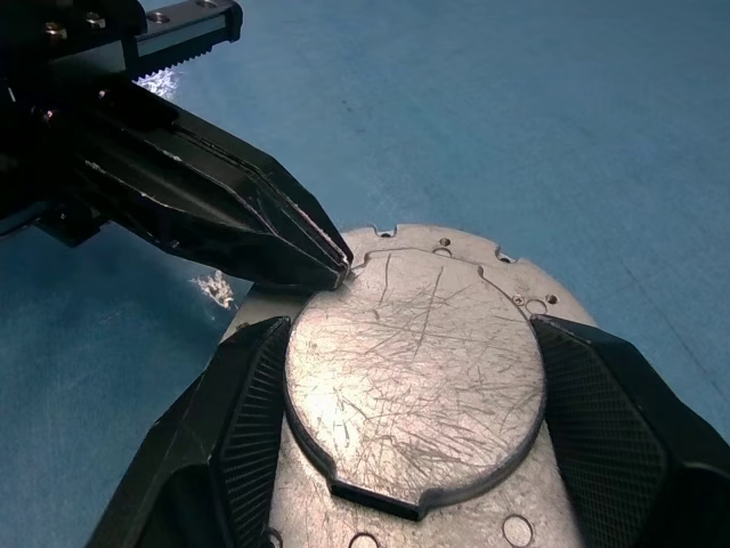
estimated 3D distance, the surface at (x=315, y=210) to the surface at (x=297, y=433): 4.9 cm
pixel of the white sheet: not found
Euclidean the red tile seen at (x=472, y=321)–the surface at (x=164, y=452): red tile not visible
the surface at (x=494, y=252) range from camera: 12.2 cm
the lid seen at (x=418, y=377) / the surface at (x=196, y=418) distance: 4.2 cm
